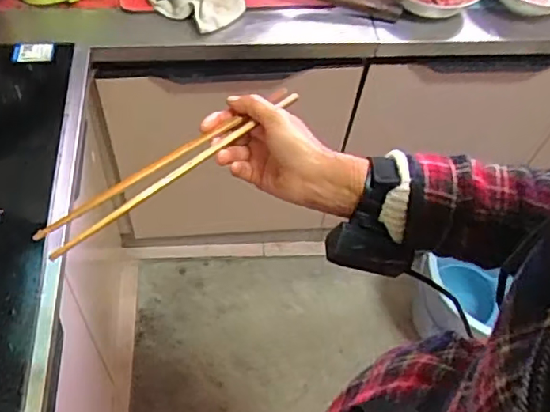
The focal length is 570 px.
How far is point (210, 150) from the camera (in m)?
0.491
